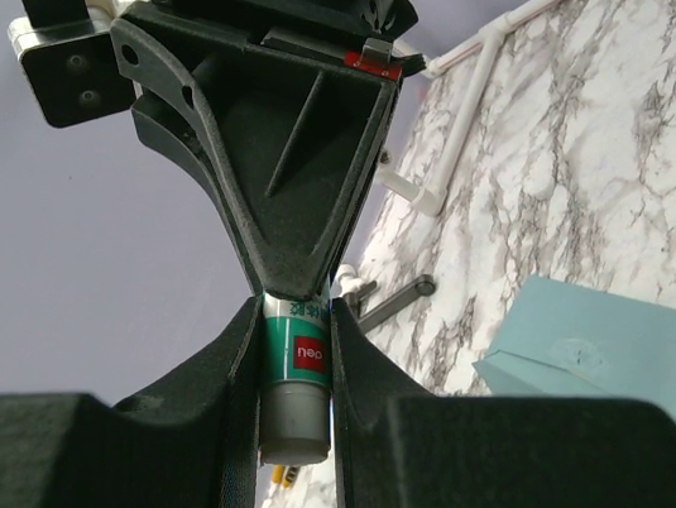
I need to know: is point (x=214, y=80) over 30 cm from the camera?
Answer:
No.
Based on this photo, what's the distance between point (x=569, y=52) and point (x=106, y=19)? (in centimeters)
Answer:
68.4
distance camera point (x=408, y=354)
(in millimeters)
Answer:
676
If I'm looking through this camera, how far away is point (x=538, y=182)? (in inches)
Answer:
24.6
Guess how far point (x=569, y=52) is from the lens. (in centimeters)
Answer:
70.3
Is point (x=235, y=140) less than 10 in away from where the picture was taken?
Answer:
Yes.
